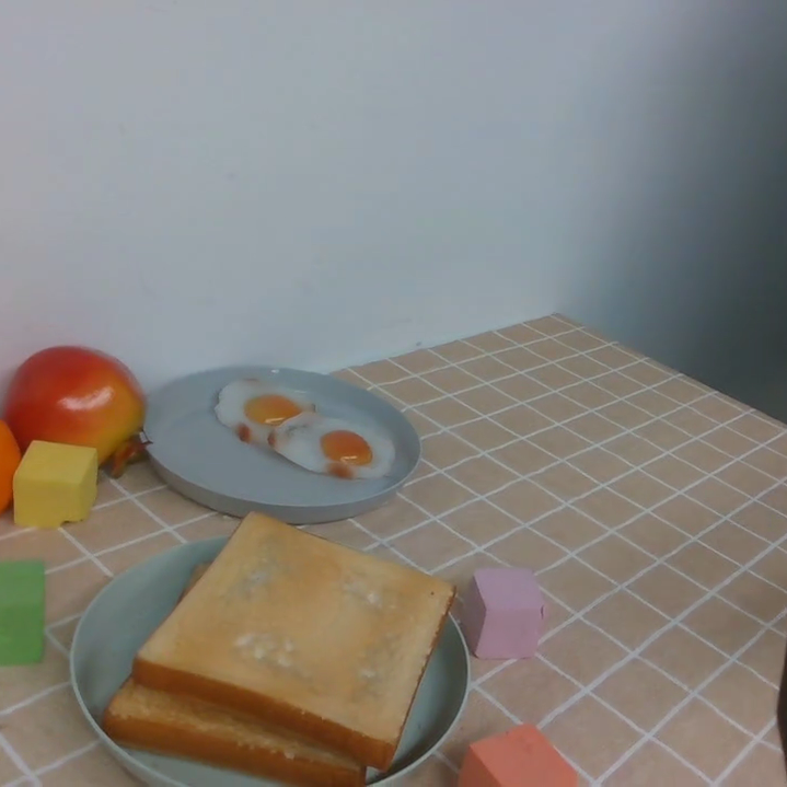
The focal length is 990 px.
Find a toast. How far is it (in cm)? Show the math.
Pixel: (296, 640)
Edges: (188, 595), (421, 679)
Apparent size = sqrt((421 - 188)^2 + (679 - 595)^2) = 248 px
True size: about 11.3 cm
Depth = focal length * true size / apparent size = 990 * 11.3 / 248 = 45.1 cm
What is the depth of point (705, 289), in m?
1.330
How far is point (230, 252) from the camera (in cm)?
68.6
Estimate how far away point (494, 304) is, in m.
0.963
